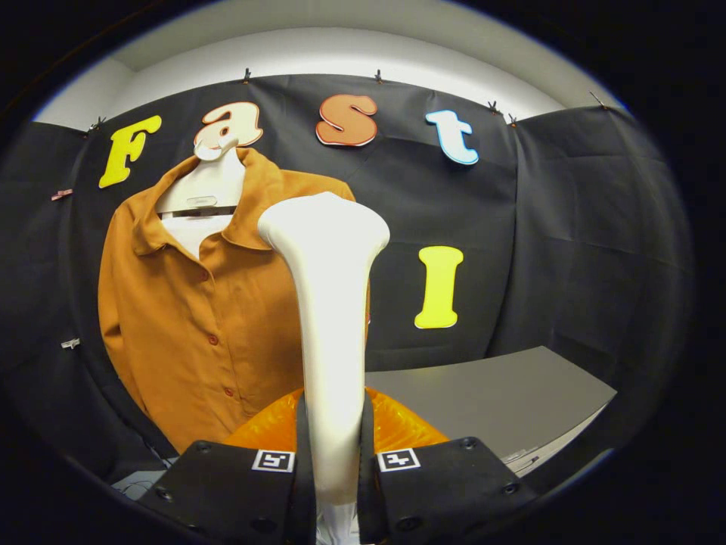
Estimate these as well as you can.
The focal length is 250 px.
Along the camera's viewing axis, the point at (298, 156) is 0.640 m out.
Between the shirt at (188, 319) and the steamer at (329, 302), the distance is 0.261 m.
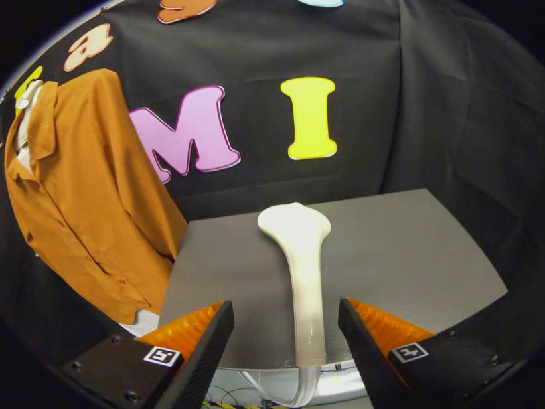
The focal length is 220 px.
Along the camera's viewing axis, the gray desk at (421, 257) is 0.271 m out.
Between the white garment steamer at (301, 277) and the gray desk at (421, 257), the distance is 0.200 m.
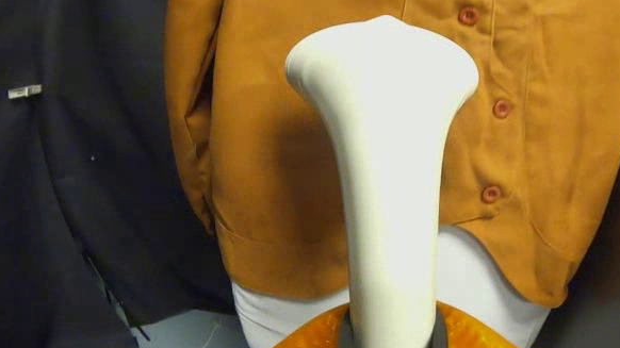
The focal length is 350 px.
Along the camera's viewing axis, the white garment steamer at (389, 186) is 0.118 m out.
Between the point at (159, 257) and the white garment steamer at (389, 186), the distance is 1.053 m.
